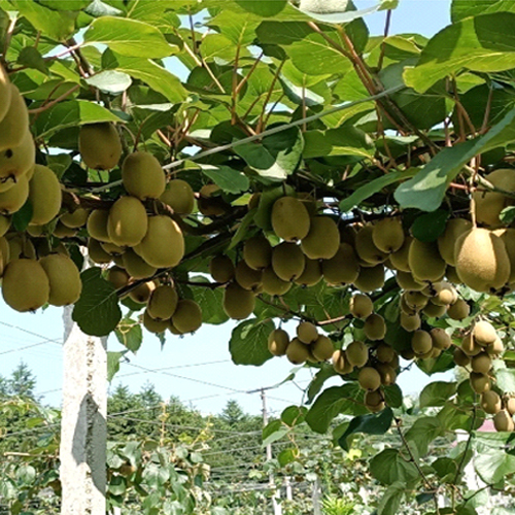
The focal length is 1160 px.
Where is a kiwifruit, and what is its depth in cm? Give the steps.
Position in the image: (482, 260)
Edge pixels: (471, 230), (493, 289)
Apparent size = sqrt((493 - 471)^2 + (289 - 230)^2) = 63 px
Actual size: about 7.3 cm
Depth = focal length * actual size / apparent size = 1160 * 7.3 / 63 = 134.4 cm
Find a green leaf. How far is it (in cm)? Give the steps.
Position in the image: (129, 37)
Edge pixels: (88, 28), (176, 49)
Apparent size = sqrt((176 - 88)^2 + (49 - 28)^2) = 90 px
Actual size: about 10.6 cm
Depth = focal length * actual size / apparent size = 1160 * 10.6 / 90 = 136.6 cm
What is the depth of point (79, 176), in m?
1.610
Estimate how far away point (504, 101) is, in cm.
146.4
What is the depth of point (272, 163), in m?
1.481
